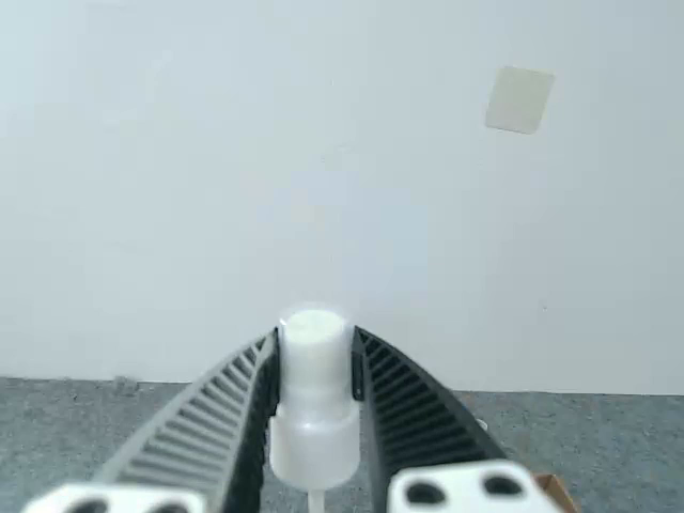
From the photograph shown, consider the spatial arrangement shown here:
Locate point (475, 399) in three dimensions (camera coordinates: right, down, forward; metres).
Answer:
(0.171, 0.175, 0.583)

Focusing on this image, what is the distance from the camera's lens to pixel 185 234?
21.17 inches

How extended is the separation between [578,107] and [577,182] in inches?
3.15

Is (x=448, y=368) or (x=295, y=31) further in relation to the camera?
(x=448, y=368)

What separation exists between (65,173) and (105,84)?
0.343ft

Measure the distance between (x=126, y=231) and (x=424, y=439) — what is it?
20.18 inches

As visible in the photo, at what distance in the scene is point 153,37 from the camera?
455 mm

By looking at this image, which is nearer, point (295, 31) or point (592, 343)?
point (295, 31)

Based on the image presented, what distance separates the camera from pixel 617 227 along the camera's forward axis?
0.548 metres

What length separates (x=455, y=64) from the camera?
0.466 meters

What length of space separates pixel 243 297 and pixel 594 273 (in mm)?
418

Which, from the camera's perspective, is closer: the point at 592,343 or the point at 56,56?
the point at 56,56

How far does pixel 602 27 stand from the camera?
0.449m

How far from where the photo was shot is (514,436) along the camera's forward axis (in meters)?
0.544

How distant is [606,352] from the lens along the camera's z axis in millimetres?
640

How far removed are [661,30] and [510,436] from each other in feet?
1.425

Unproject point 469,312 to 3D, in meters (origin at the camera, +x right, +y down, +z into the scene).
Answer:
(0.170, 0.074, 0.603)

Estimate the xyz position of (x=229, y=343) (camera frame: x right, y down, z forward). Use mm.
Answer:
(-129, 114, 609)

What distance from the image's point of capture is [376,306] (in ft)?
1.949

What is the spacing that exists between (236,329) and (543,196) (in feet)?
1.267

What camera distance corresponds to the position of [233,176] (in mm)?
513
